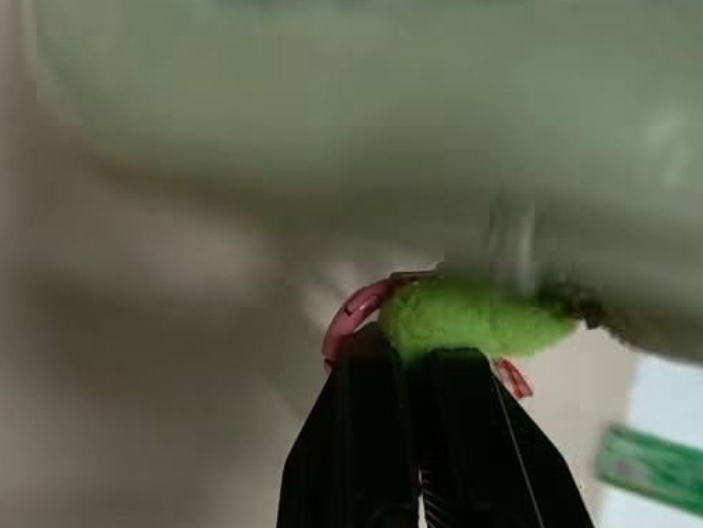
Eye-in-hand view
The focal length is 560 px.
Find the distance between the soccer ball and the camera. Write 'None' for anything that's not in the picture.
None
Tell me how far into the scene the fuzzy lime green plush keychain sits, measured from the camera. Write 'None' for anything that's not in the picture.
0.076 meters.
